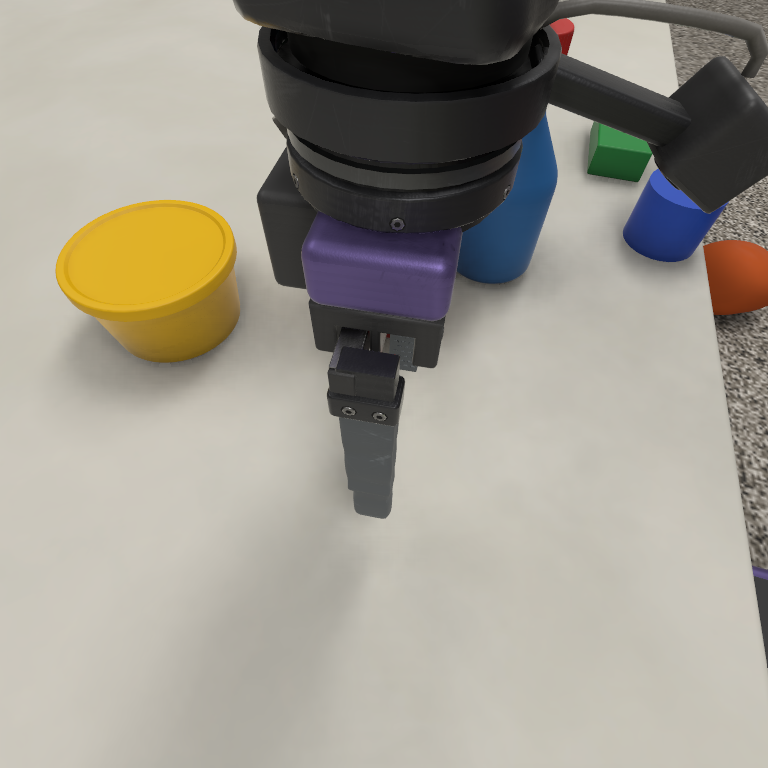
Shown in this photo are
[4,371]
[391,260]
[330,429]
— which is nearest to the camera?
[391,260]

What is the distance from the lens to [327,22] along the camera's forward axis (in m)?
0.084

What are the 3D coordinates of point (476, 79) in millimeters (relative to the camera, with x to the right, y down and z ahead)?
(19, -61, 93)

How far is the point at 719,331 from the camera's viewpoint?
1.365 m

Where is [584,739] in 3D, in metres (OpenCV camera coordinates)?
(0.089, 0.157, 0.205)

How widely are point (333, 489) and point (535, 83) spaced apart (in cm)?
22.3

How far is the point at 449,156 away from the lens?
0.097 meters

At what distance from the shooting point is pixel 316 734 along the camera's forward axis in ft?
0.673

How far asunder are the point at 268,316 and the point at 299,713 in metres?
0.248

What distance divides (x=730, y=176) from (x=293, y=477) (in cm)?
23.7

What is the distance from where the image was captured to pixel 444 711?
8.29 inches

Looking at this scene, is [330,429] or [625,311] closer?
[330,429]

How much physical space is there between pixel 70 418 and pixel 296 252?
236 mm

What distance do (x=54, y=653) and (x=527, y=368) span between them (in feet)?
1.016

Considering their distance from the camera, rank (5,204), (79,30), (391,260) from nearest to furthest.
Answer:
(391,260), (5,204), (79,30)

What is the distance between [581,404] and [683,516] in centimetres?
8.5

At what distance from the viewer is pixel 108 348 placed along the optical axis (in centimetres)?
32.8

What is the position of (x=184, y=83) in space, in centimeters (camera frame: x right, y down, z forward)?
(-24.4, -36.7, 56.7)

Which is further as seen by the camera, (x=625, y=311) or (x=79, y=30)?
(x=79, y=30)

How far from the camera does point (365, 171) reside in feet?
0.342

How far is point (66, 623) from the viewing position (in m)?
0.229

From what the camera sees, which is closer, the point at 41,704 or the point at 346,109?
the point at 346,109

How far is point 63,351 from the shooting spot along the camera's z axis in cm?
32.6
